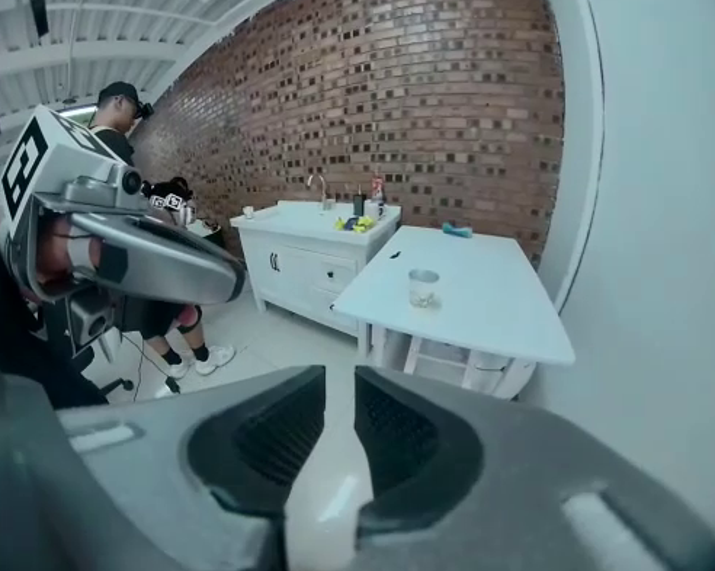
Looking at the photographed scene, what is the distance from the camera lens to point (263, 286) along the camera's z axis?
152.5 centimetres

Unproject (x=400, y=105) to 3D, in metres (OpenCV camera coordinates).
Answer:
(0.258, -0.988, 0.975)

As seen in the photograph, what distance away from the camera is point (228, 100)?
137.8 centimetres

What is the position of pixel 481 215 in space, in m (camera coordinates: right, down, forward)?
(0.697, -0.370, 1.104)

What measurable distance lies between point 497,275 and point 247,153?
2.03m

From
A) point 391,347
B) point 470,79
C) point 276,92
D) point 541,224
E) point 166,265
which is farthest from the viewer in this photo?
point 276,92

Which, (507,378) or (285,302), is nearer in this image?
(507,378)

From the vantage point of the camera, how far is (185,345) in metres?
1.34

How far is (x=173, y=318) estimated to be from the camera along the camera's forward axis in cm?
13.2

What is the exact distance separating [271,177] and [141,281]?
1860 mm

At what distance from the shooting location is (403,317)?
54.5 centimetres

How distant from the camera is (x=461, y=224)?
3.872 feet

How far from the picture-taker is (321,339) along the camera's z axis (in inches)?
57.86

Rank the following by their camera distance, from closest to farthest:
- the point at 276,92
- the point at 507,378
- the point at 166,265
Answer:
the point at 166,265 < the point at 507,378 < the point at 276,92

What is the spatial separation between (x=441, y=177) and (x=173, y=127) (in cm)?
332.6

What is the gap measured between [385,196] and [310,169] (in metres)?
0.60

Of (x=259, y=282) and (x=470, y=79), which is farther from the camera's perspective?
(x=259, y=282)

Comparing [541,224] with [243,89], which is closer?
[541,224]

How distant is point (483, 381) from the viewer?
62.0cm

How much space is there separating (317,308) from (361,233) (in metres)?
0.60

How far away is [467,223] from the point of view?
1.16 meters

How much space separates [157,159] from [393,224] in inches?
157.24

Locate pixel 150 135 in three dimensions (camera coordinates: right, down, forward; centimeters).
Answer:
(-347.1, -241.0, 224.1)
